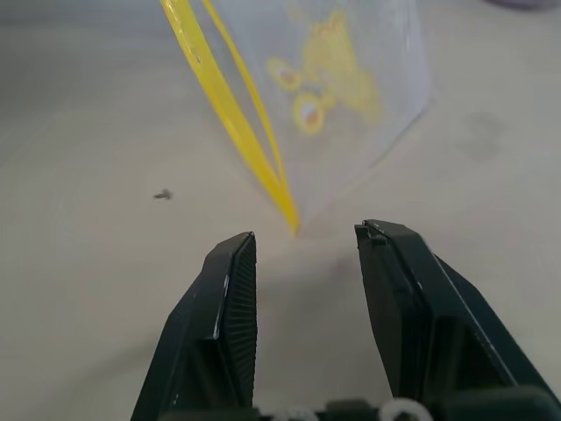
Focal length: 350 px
Q1. distance from camera to point (180, 303)? Report lengths in millimeters. Roughly is fine.
A1. around 68 millimeters

Q2. Distance between point (202, 286) and point (450, 269) please
Report lengths in millimeters. Roughly is fine.
A2. around 50 millimeters

Q3. Depth of point (173, 345) from the viewer? Report lengths in millimeters. Roughly is fine.
A3. around 61 millimeters

Q4. Distance of point (458, 308) from the lens? Report lengths in millimeters. Roughly is fine.
A4. around 61 millimeters

Q5. From point (387, 154), how far is point (458, 308)? Report lengths in millimeters. Roughly is fine.
A5. around 125 millimeters

Q6. Which sits in front relative to the camera, point (387, 154) or point (450, 269)?
A6. point (450, 269)

Q7. Order point (349, 192) and point (202, 286) by distance to the camera: which is closest?
A7. point (202, 286)

Q8. Distance, point (349, 192) to point (180, 303)? Report lengths in millimeters. Roughly is fine.
A8. around 105 millimeters

